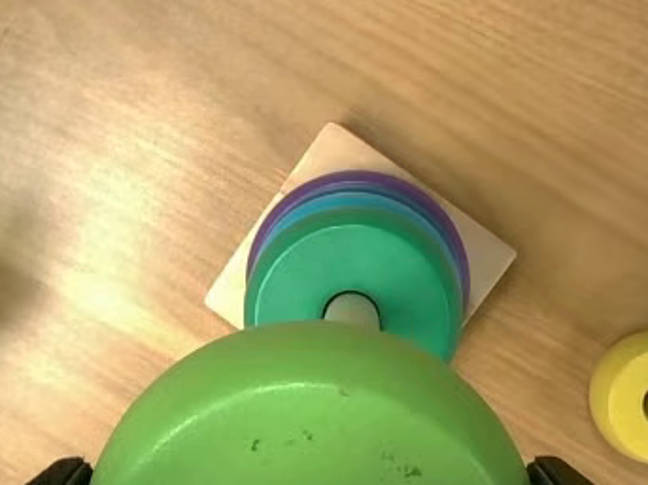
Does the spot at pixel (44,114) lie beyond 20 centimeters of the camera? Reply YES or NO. YES
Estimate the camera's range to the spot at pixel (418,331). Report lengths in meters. I'd say 0.191 meters.
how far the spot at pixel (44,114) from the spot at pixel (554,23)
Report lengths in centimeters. The distance is about 20.3 centimeters.
